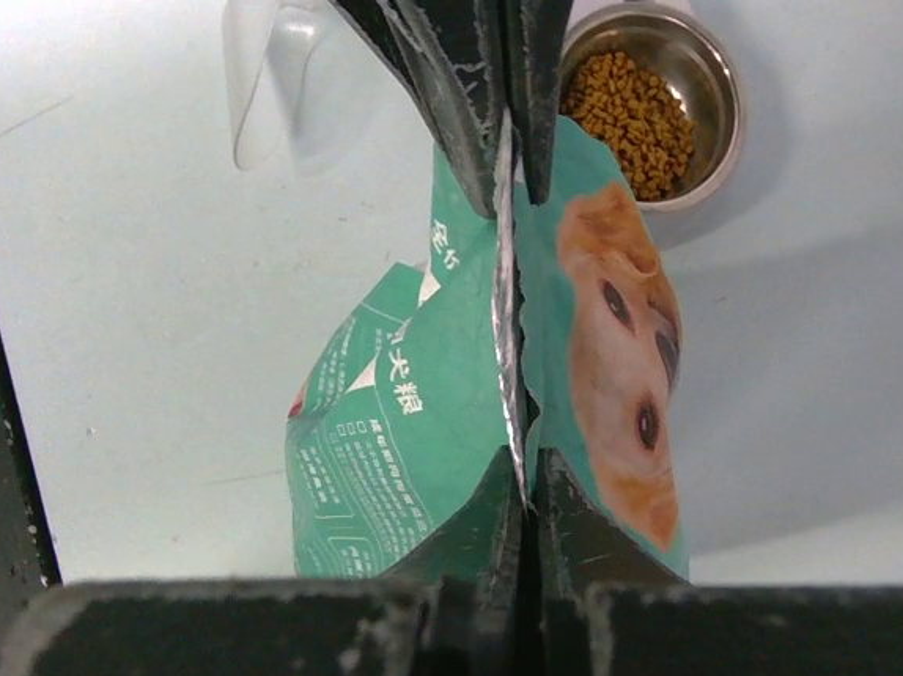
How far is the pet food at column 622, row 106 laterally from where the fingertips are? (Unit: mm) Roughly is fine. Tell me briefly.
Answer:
61 mm right.
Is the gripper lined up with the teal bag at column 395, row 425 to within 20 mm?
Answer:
No.
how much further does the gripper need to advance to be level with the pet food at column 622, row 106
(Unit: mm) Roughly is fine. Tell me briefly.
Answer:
344 mm.
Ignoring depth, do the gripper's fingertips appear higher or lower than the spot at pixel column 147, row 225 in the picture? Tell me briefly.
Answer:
In the picture, the gripper's fingertips appear lower than the spot at pixel column 147, row 225.
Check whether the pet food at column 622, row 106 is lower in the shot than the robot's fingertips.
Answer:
No.
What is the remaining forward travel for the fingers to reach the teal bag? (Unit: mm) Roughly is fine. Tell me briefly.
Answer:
Roughly 24 mm.
